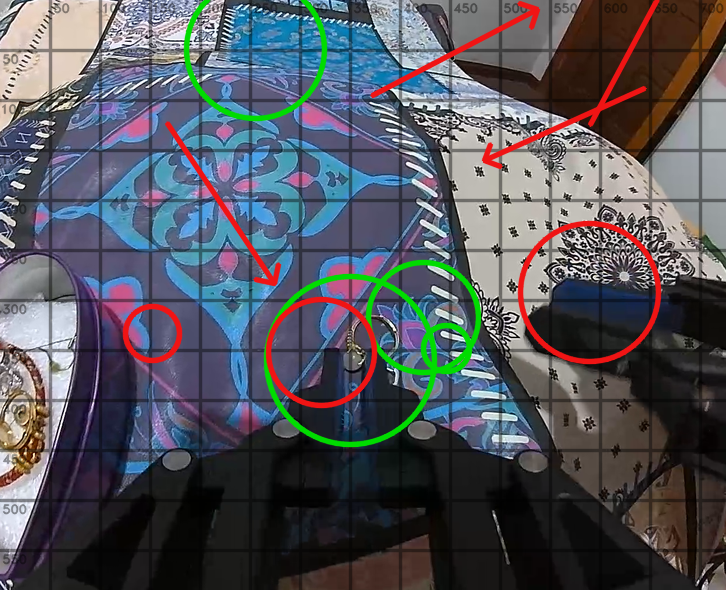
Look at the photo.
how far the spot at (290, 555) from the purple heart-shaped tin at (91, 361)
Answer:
7.9cm
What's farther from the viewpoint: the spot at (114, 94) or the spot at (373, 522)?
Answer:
The spot at (114, 94)
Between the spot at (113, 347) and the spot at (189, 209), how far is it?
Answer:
6.3cm
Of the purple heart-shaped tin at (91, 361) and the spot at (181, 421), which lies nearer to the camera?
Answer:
The purple heart-shaped tin at (91, 361)
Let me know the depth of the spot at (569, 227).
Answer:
19.7cm
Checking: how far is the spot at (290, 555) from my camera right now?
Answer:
8.6cm
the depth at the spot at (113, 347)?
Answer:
8.7cm
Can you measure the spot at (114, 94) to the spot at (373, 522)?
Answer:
23.7cm
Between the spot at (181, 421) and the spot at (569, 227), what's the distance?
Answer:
22.7cm
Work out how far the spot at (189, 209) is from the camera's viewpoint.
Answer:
12.6cm
